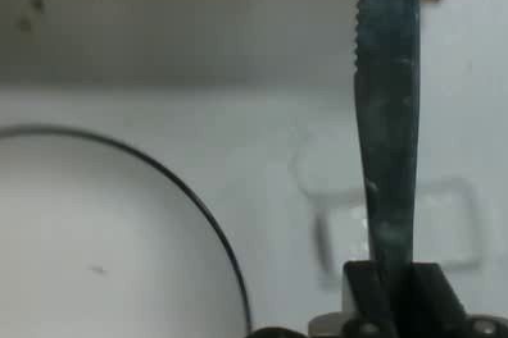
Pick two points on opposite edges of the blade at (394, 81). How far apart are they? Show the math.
True size ≈ 1.4 cm
Edges: (354, 81), (418, 81)
Size in pixels = 418 − 354 = 64 px
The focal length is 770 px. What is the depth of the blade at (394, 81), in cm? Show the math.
Distance = focal length × true size ÷ size in pixels = 770 × 1.4 ÷ 64 = 16.8 cm
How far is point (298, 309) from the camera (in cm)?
34.6
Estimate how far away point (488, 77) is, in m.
0.358
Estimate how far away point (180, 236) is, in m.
0.346
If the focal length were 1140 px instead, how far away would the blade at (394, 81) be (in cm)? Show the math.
Distance = focal length × true size ÷ size in pixels = 1140 × 1.4 ÷ 64 = 24.9 cm
